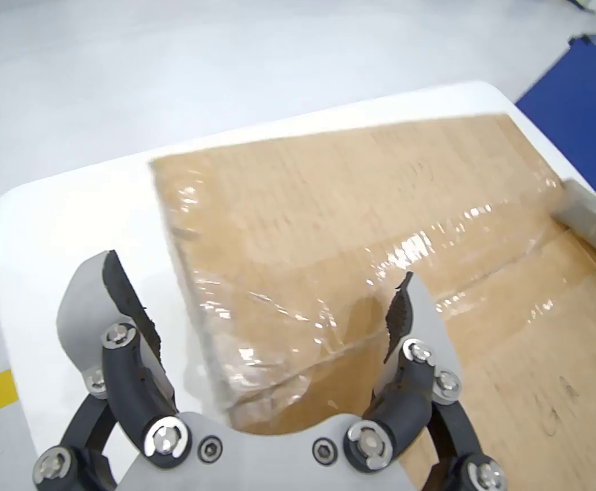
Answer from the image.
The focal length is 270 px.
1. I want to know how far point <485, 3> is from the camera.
It's about 3433 millimeters away.
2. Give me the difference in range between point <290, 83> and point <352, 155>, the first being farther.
The gap is 1412 millimeters.
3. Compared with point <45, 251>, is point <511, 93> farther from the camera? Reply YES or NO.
YES
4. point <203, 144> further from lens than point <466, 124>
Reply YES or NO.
YES
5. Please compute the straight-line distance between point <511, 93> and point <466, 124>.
Straight line: 2946 millimeters.
